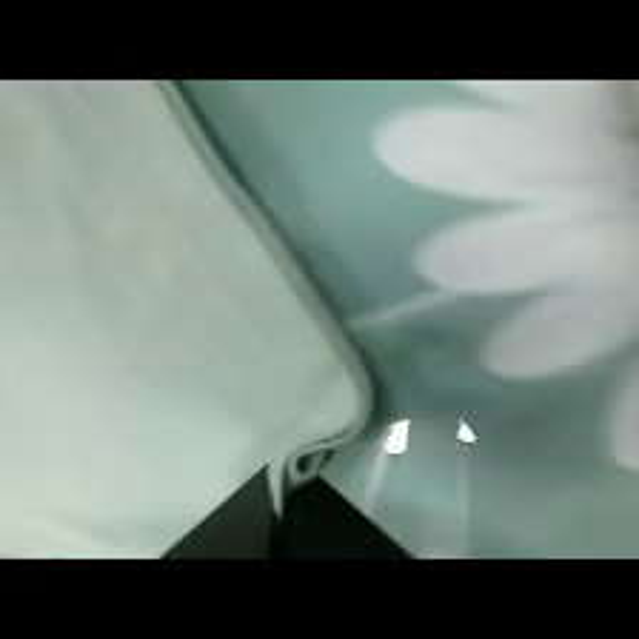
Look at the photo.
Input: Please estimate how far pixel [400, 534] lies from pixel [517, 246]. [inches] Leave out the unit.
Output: 3.8
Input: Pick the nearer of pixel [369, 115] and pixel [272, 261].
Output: pixel [369, 115]
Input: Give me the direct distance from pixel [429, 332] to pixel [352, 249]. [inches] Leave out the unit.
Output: 1.0
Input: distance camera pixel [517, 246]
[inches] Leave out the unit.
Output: 4.9
